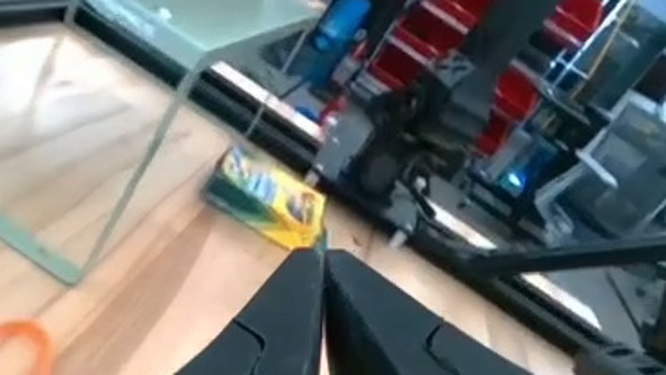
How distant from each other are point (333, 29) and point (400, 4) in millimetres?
521

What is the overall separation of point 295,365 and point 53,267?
0.937 ft

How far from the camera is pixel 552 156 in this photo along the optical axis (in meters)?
3.756

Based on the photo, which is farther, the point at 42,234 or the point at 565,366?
the point at 565,366

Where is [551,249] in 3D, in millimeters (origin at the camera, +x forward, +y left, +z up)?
(617, -218, -62)

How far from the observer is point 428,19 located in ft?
12.593

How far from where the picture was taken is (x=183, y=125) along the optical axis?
1.798 feet

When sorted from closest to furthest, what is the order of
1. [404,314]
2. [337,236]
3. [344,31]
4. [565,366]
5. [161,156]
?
[404,314] → [161,156] → [337,236] → [565,366] → [344,31]

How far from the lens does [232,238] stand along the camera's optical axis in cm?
44.1

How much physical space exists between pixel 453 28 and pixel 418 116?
11.419 ft

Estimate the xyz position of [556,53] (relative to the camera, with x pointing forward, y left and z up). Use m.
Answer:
(3.932, -1.429, 0.868)

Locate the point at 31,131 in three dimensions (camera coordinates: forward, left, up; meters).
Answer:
(0.397, 0.216, 0.040)

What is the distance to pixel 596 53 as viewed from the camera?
383.6cm

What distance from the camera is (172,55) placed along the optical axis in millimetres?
256

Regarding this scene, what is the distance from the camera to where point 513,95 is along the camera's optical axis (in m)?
3.931

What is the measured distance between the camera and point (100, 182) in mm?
396

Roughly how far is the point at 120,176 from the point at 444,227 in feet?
1.223

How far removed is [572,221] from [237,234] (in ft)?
9.458

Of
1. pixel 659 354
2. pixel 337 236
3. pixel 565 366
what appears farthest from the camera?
pixel 565 366

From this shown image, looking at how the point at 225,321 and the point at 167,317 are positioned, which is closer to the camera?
the point at 167,317

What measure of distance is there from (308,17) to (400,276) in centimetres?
24.9

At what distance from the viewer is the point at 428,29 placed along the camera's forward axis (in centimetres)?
385.5
